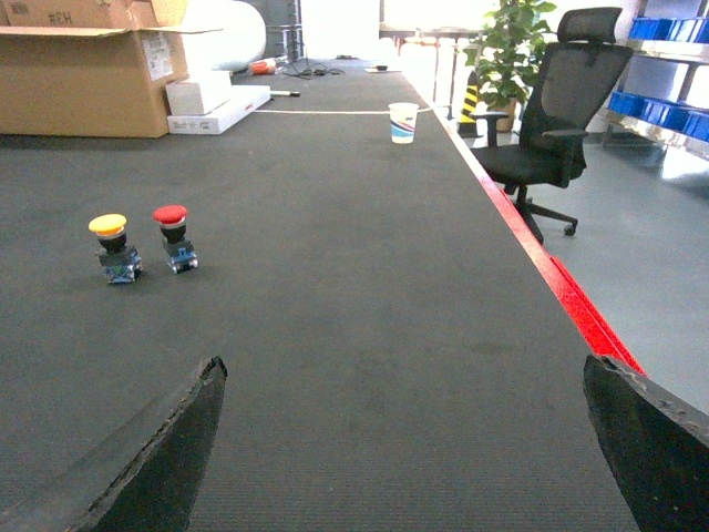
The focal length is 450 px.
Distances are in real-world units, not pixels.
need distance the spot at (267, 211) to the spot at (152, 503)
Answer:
The spot at (152, 503) lies at a distance from the spot at (267, 211) of about 27.7 inches.
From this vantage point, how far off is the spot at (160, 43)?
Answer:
The z-distance from the camera to the spot at (160, 43) is 44.5 inches.
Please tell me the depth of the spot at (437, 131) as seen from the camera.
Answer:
The scene depth at the spot at (437, 131) is 48.4 inches.
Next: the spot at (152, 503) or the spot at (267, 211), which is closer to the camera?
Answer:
Comparing how far the spot at (152, 503) and the spot at (267, 211) are from the camera, the nearer is the spot at (152, 503).
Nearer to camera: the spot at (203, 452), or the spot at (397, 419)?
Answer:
Checking the spot at (203, 452) against the spot at (397, 419), the one with less depth is the spot at (203, 452).
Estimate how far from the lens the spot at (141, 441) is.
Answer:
The range from the camera to the spot at (141, 441) is 2.8 inches.
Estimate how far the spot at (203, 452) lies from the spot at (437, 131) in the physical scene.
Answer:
Going straight from the spot at (437, 131) to the spot at (203, 452) covers 48.9 inches.
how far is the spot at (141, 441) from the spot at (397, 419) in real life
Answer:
The real-world distance between the spot at (397, 419) and the spot at (141, 441) is approximately 12.5 inches.
